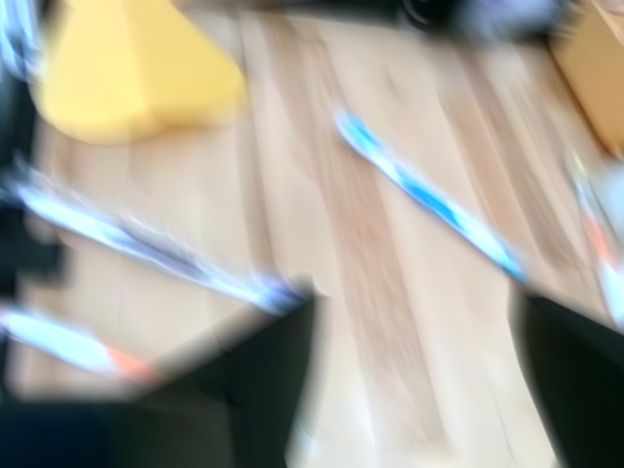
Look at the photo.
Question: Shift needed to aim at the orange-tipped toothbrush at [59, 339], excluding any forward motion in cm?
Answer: left: 18, down: 8

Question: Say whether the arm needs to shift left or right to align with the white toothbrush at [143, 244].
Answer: left

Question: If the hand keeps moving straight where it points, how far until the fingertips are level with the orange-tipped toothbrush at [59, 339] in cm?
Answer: 10

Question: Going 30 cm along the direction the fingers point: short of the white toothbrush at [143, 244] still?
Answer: Nope.

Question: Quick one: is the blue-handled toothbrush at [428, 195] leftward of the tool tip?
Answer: Nope.

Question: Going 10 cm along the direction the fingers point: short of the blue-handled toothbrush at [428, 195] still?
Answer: Yep.

